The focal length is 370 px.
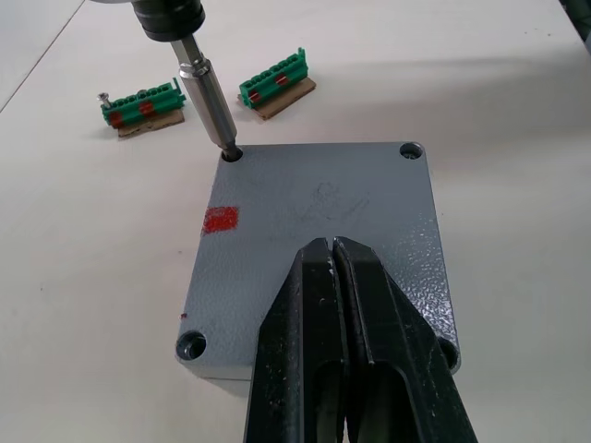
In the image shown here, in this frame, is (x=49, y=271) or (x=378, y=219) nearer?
(x=378, y=219)

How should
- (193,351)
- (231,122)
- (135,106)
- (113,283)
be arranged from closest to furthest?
(193,351) → (231,122) → (113,283) → (135,106)

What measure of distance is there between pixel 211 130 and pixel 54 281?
11.9cm

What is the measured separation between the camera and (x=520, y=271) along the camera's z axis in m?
0.155

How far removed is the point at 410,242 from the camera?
0.105m

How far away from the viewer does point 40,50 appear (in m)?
0.287

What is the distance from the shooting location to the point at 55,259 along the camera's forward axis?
0.177 m

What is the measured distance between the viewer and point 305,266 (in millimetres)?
84

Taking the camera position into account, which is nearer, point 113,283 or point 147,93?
point 113,283

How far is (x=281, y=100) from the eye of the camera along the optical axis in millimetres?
227

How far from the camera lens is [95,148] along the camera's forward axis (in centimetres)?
22.0

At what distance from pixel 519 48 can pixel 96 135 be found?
0.286 m

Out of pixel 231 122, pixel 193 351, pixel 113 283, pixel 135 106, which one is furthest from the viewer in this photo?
pixel 135 106

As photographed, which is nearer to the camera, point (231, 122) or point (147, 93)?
point (231, 122)

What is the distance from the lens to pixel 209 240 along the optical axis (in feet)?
0.367

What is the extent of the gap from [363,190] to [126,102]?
0.175m

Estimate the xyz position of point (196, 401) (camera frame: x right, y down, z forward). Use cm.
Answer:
(-3.9, 6.9, 13.8)

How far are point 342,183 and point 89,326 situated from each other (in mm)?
127

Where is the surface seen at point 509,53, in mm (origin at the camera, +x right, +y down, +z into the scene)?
(142, -113, 239)

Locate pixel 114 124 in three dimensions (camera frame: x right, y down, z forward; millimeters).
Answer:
(-112, -60, 218)

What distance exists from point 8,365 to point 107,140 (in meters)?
0.133

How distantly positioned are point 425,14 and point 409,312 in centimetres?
27.7

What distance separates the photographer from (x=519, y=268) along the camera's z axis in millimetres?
156
